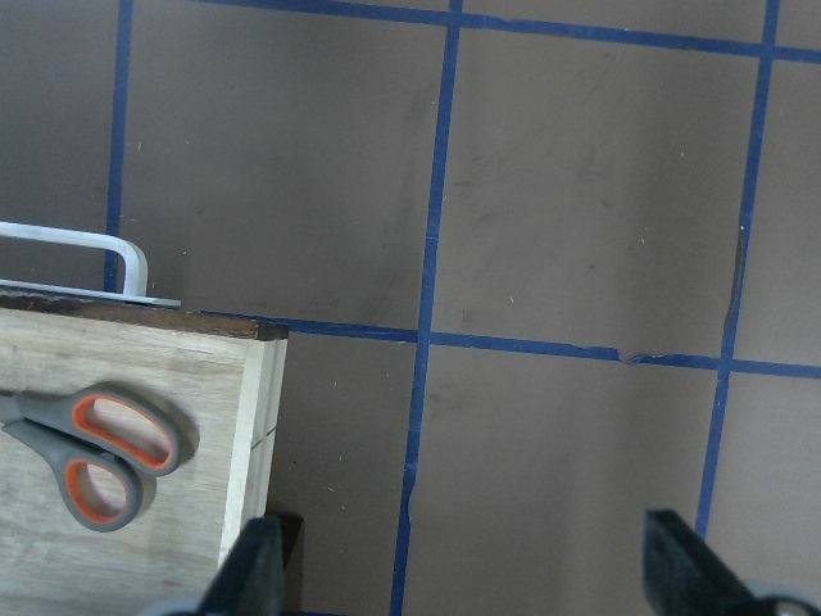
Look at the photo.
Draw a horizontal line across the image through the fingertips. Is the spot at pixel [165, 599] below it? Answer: yes
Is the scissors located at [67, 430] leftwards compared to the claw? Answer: yes
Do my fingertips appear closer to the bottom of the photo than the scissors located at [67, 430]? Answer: yes
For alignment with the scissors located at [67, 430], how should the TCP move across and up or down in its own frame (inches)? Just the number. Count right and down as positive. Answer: [-8.4, 1.2]
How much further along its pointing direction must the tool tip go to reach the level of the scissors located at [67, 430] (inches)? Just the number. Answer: 7.0
